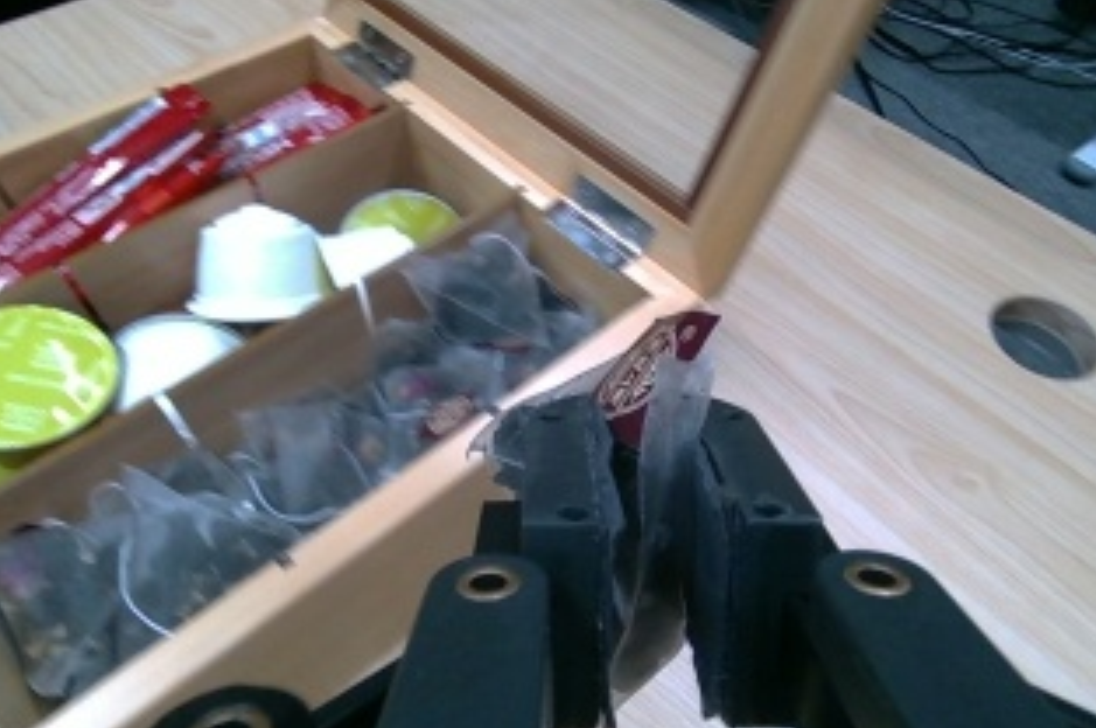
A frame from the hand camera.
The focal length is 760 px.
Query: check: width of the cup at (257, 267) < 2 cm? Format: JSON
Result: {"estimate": false}
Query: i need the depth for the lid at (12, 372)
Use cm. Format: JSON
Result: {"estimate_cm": 22.6}
